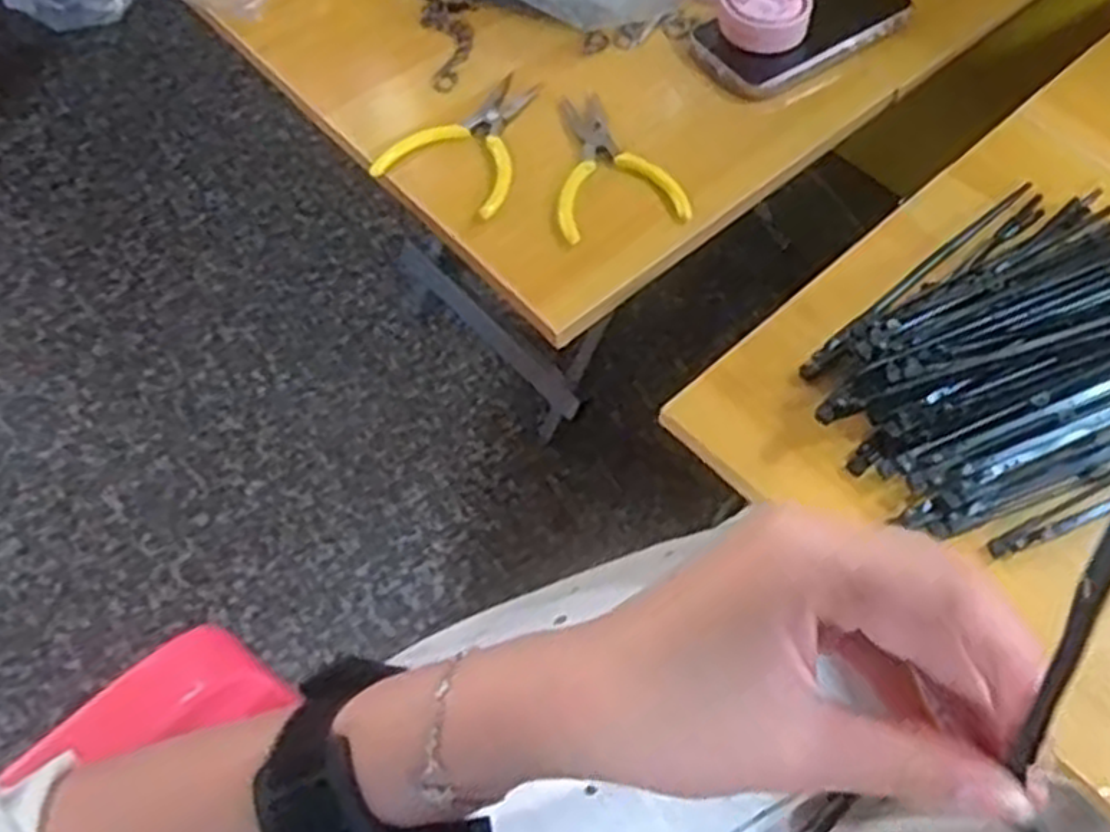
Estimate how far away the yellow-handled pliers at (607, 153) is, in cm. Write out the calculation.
Edge pixels: (571, 99), (571, 246)
Actual size across the view ≈ 8.8 cm
Size in the image = 246 - 99 = 147 px
Focal length ≈ 990 px
Depth = focal length × actual size / size in the image = 990 × 8.8 / 147 = 59.3 cm
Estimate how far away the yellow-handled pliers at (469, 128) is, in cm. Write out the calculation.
Edge pixels: (535, 87), (482, 220)
Actual size across the view ≈ 8.8 cm
Size in the image = √((535 - 482)² + (220 - 87)²) = 143 px
Depth = focal length × actual size / size in the image = 990 × 8.8 / 143 = 60.9 cm
